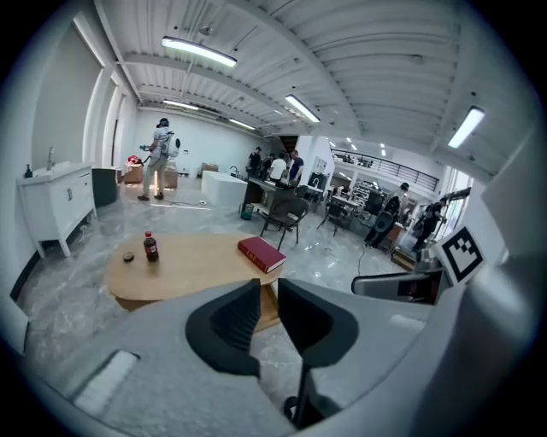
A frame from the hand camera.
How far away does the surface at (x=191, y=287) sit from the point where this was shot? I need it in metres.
0.478 m.
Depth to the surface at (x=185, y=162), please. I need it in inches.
172.4 in.
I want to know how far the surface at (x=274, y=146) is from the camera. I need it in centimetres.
594.9 cm.
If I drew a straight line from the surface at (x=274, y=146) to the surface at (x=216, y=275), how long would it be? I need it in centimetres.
655.8 cm.
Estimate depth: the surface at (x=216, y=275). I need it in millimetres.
586 mm.
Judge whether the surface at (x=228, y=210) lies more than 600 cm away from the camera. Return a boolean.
False
